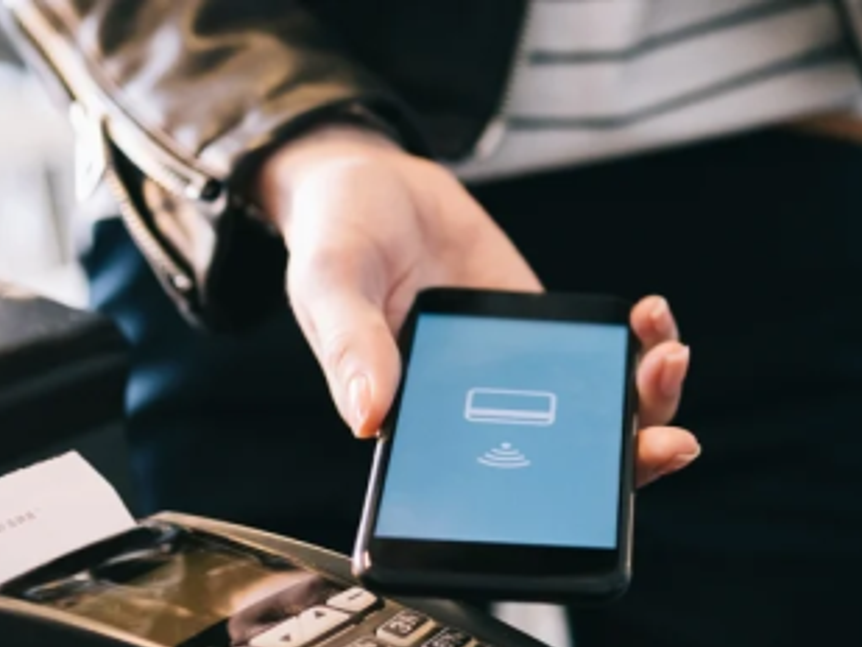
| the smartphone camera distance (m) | 0.85 |
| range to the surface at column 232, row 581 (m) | 0.81 |
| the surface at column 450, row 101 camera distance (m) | 1.11 |
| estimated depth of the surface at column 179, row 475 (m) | 1.14 |
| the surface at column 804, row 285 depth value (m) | 1.22 |
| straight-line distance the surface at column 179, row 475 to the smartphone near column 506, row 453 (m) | 0.34 |
